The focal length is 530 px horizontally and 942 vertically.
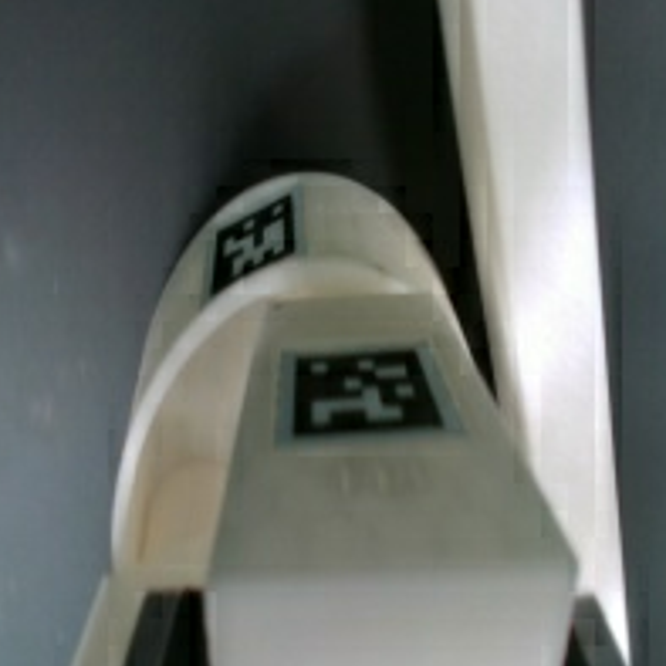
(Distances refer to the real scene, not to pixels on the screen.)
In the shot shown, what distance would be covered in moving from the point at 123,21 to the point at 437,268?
0.092 meters

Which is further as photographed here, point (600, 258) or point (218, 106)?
point (600, 258)

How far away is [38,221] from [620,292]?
16.8 cm

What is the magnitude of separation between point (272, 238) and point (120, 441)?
0.256 ft

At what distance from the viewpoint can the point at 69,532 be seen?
17.3 centimetres

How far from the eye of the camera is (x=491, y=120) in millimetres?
114

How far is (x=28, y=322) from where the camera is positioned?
152 mm

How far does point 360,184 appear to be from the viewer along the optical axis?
14.7cm

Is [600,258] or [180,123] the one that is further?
[600,258]

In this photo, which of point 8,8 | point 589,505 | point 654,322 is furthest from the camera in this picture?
point 654,322

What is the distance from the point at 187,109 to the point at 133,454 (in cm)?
5.2

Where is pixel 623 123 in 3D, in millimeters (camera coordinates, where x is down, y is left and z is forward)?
(-33, -81, 149)

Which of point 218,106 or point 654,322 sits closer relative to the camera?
point 218,106

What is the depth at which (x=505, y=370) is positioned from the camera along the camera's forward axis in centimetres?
14.0

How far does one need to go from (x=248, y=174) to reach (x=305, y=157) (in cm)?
1.6

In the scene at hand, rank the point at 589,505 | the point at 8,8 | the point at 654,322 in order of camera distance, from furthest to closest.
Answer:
1. the point at 654,322
2. the point at 589,505
3. the point at 8,8

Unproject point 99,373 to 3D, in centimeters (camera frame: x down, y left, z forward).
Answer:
(0.7, 6.9, 15.7)

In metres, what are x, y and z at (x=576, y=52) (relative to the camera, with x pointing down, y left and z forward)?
(-0.033, -0.050, 0.111)

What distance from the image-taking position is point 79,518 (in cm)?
17.1

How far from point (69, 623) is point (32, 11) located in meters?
0.115

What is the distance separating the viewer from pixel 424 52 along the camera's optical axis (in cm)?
13.9

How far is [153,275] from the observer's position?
15.0 cm

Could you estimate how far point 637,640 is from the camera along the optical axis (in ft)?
0.694
